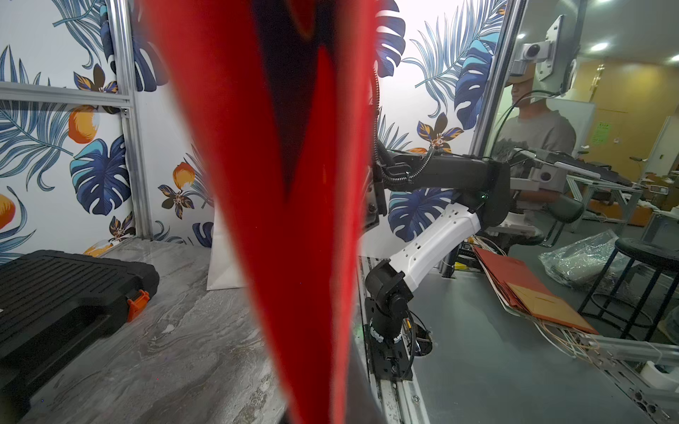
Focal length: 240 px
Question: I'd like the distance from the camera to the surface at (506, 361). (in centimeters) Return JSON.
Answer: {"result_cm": 49.7}

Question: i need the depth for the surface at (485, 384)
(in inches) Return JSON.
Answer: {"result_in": 17.6}

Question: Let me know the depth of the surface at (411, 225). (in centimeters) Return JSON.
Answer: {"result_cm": 78.3}

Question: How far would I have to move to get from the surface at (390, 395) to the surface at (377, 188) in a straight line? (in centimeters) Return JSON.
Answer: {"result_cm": 35.0}

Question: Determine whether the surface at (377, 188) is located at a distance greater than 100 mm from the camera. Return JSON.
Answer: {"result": true}

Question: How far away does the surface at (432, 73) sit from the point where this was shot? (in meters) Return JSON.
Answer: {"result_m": 0.649}

